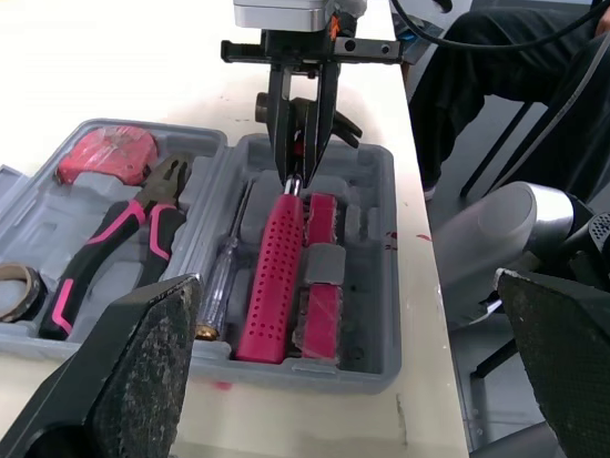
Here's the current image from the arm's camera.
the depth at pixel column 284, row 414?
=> 0.203 meters
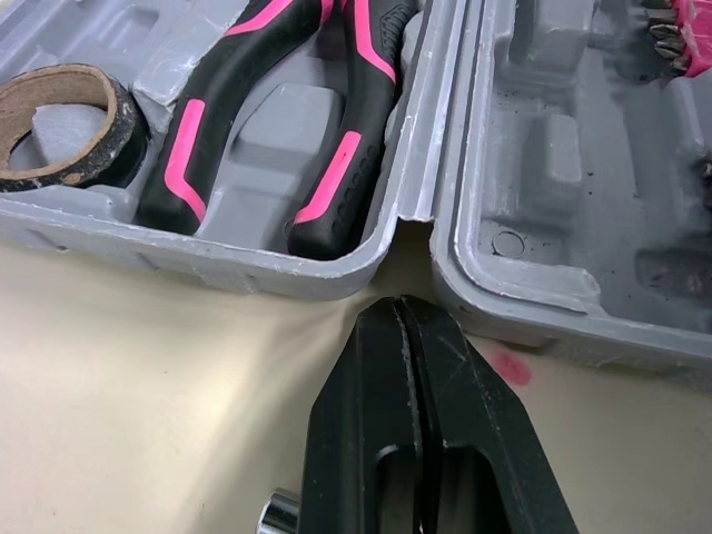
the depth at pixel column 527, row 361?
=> 0.093 meters
